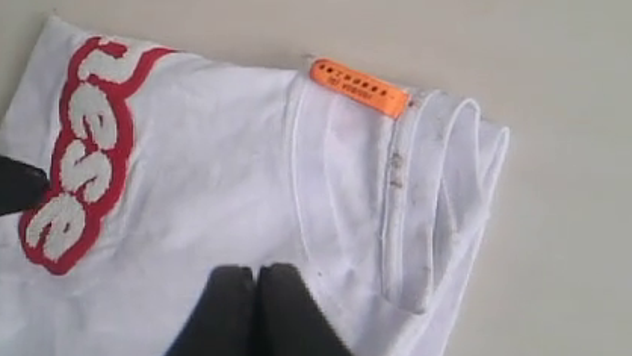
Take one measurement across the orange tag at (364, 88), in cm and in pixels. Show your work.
Physical size ≈ 6.1 cm
Opposite edges: (308, 63), (406, 107)
Apparent size = sqrt((406 - 308)^2 + (107 - 63)^2) = 107 px
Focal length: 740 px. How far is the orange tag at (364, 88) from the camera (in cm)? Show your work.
Depth = focal length * physical size / apparent size = 740 * 6.1 / 107 = 42.2 cm
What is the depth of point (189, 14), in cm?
49.1
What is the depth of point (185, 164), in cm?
45.0
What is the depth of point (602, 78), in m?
0.355
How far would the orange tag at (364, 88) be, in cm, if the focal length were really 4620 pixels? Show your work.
Depth = focal length * physical size / apparent size = 4620 * 6.1 / 107 = 263.4 cm
